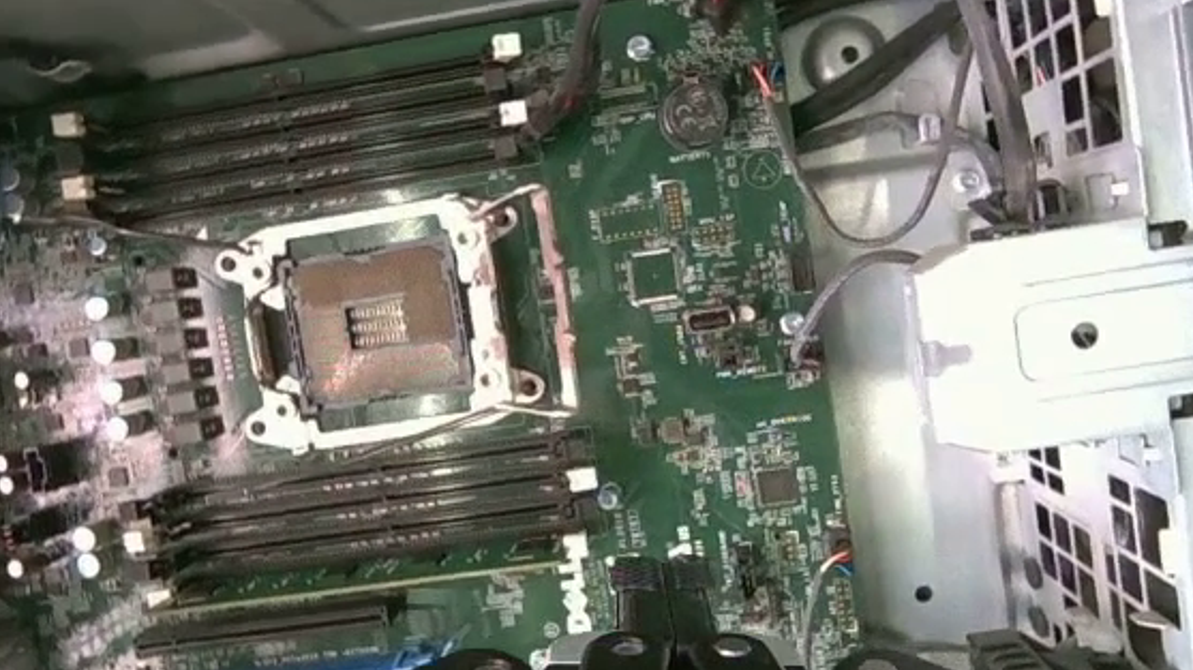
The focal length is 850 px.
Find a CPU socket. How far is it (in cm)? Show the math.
Pixel: (375, 332)
Edges: (252, 347), (497, 305)
Size in pixels = sqrt((497 - 252)**2 + (347 - 305)**2) = 249 px
Real size ~ 8.4 cm
Depth = focal length * real size / size in pixels = 850 * 8.4 / 249 = 28.7 cm
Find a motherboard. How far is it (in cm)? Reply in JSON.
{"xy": [333, 371], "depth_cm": 28.1}
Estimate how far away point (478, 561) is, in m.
0.28
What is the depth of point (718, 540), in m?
0.28
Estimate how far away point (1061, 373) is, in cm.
19.1
